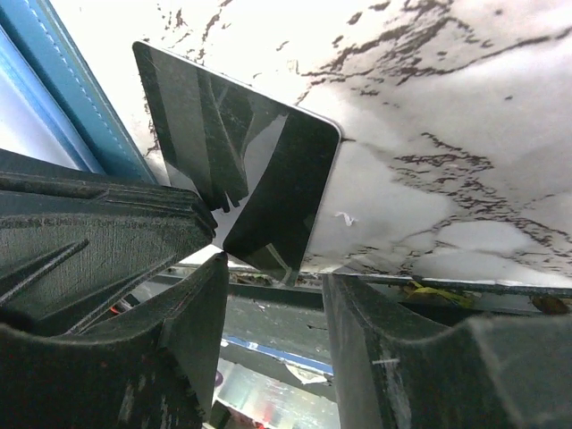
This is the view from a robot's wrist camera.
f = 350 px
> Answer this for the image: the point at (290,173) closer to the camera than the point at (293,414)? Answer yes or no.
yes
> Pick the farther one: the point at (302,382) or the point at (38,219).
the point at (302,382)
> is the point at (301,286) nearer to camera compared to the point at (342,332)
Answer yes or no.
no
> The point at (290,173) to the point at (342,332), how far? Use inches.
approx. 1.9 in
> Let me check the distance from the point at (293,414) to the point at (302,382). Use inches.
approx. 7.8 in
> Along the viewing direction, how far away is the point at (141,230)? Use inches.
approx. 4.2 in
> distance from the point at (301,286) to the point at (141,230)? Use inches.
approx. 3.2 in
